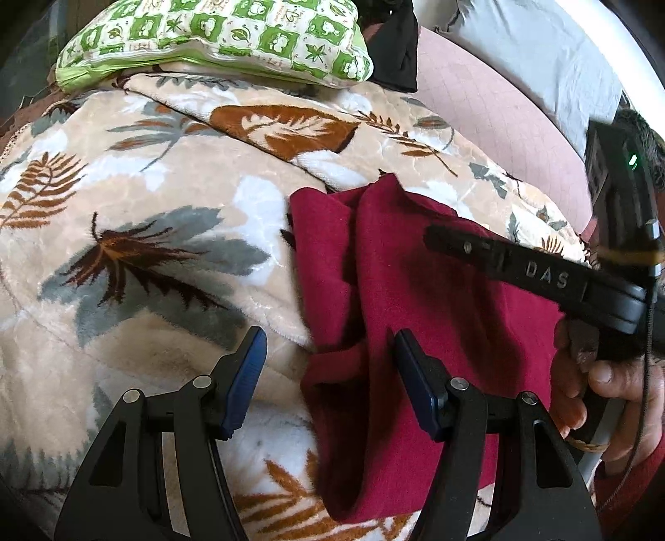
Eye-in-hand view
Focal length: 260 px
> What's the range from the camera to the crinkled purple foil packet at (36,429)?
Crinkled purple foil packet not found
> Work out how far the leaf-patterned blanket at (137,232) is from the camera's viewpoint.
5.5 in
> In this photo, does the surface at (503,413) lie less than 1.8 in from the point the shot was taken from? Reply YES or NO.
NO
